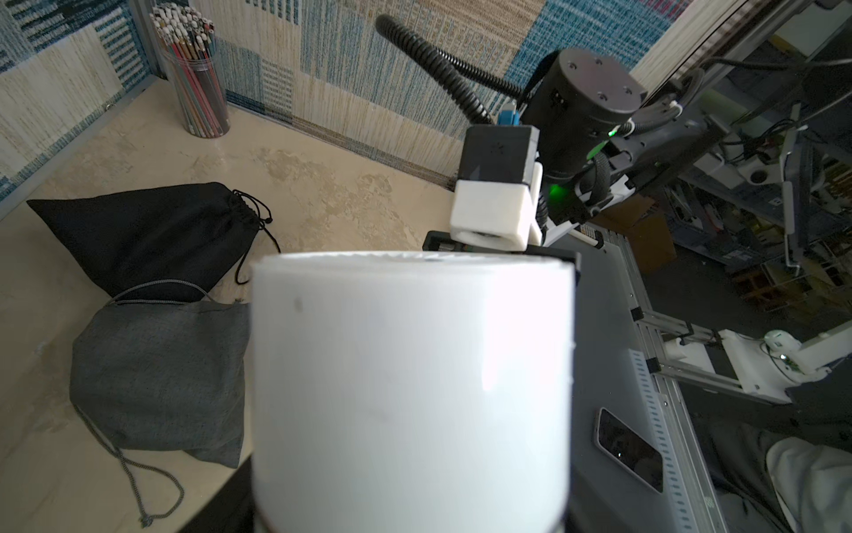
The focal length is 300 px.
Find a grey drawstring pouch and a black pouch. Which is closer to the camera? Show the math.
Grey drawstring pouch: at (158, 385), depth ≈ 33.3 cm
Black pouch: at (179, 232), depth ≈ 41.6 cm
Depths: 33.3 < 41.6
Closer to the camera: grey drawstring pouch
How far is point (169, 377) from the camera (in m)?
0.34
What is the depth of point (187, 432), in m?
0.34
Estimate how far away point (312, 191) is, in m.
0.62
